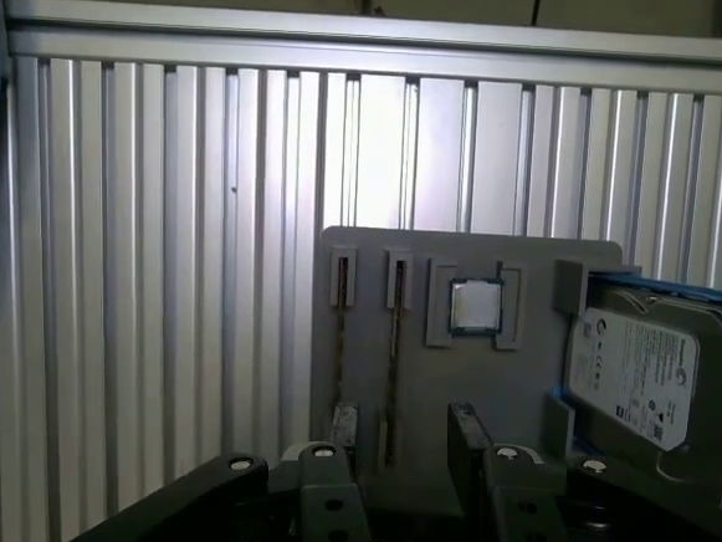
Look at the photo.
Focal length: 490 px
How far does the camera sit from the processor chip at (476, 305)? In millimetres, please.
318 millimetres
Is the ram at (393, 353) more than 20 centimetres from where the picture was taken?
Yes
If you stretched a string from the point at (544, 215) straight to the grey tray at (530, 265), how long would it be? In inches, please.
1.5 inches
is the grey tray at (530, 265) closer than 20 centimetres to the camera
No
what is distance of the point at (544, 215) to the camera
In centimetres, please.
33.5 centimetres
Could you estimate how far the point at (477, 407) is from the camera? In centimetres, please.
33.5 centimetres
